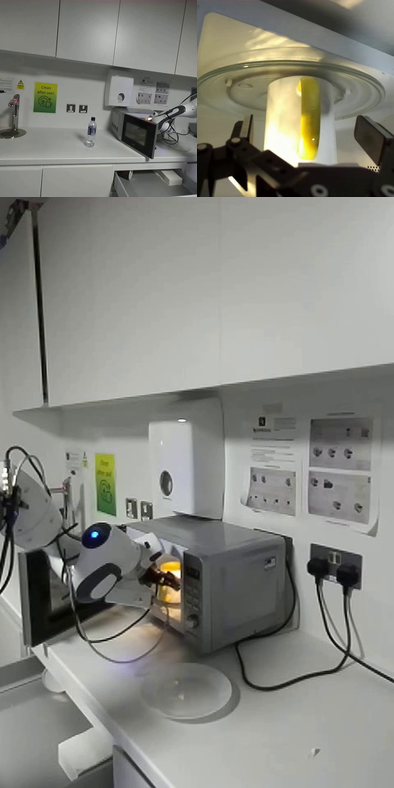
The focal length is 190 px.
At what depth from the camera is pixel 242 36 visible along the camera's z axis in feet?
0.50

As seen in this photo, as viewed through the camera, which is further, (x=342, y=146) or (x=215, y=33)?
(x=342, y=146)

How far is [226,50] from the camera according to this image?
168mm

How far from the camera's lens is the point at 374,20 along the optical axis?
0.20m

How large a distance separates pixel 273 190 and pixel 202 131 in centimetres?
32.2

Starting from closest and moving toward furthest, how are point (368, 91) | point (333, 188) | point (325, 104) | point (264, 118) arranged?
1. point (333, 188)
2. point (325, 104)
3. point (368, 91)
4. point (264, 118)

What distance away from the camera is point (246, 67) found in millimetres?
188

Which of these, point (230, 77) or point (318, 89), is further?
point (230, 77)

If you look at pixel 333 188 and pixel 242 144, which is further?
pixel 242 144

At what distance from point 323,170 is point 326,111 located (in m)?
0.12

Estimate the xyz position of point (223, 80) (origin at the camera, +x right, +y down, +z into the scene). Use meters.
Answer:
(-0.088, -0.022, 0.219)

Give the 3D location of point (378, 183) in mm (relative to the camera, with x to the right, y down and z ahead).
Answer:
(32, 33, 80)

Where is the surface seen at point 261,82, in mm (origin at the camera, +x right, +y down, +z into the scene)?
(-42, -20, 232)

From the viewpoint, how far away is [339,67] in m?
0.19

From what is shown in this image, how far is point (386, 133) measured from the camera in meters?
0.14

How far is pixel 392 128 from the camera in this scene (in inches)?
11.92

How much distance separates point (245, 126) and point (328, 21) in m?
0.14

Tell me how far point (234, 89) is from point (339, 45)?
0.476 feet

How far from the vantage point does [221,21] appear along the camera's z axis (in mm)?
134

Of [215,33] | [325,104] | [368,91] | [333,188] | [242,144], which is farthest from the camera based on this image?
[368,91]

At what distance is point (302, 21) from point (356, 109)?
0.634ft

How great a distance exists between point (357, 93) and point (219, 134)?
0.27 metres

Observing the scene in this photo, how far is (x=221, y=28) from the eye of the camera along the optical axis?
141mm
